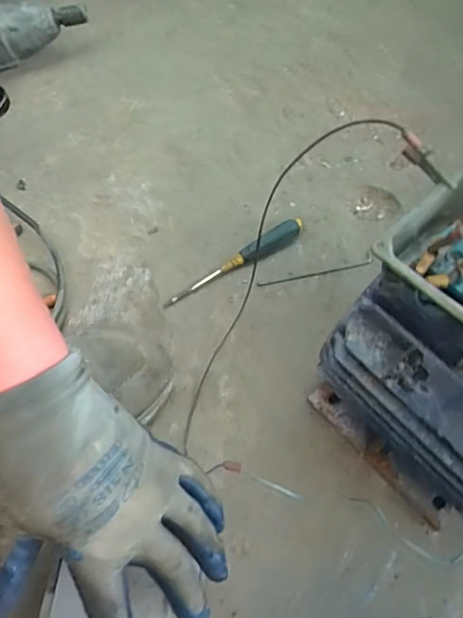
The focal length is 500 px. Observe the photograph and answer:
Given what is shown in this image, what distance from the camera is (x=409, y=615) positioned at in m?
0.447

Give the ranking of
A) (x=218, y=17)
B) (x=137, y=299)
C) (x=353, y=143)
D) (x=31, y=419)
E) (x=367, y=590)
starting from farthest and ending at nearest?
1. (x=218, y=17)
2. (x=353, y=143)
3. (x=137, y=299)
4. (x=367, y=590)
5. (x=31, y=419)

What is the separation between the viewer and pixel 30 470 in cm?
28.1

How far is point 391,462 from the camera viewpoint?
0.488 meters

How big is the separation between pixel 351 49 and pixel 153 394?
0.589 meters

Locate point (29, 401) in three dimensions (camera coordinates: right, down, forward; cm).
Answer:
(-11.4, 5.2, 28.3)

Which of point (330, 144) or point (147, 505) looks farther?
point (330, 144)

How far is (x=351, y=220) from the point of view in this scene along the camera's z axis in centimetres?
62.2

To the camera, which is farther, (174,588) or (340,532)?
(340,532)

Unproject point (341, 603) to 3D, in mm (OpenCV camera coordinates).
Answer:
(100, 270, 454)

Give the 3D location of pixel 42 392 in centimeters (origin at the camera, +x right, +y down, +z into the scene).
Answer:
(-10.8, 4.8, 28.7)

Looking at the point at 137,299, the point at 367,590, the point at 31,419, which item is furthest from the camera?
the point at 137,299

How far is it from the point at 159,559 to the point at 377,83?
686 mm

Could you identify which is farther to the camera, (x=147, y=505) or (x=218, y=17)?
(x=218, y=17)

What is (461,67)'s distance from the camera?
708 mm

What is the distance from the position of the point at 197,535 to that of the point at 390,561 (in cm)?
24.2

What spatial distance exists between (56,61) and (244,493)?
67.5cm

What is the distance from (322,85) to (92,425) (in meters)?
0.587

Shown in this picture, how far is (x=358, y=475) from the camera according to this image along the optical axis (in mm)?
492

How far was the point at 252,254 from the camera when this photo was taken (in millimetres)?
593

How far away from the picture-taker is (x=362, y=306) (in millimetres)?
390

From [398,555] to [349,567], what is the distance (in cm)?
4.7

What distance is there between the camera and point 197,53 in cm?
73.9
